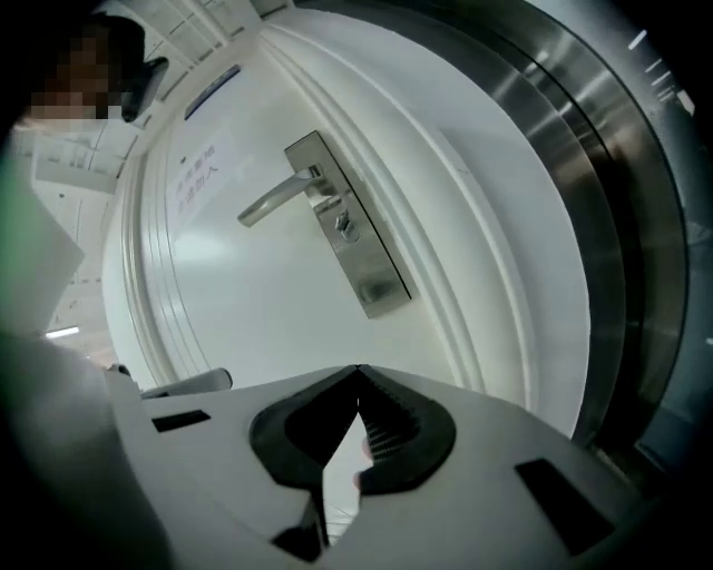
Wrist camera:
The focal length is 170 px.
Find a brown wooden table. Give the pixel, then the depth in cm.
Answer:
I can't find the brown wooden table in this picture.
Find the door lock and give the pixel.
Answer:
[348, 228]
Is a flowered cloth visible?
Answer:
No.
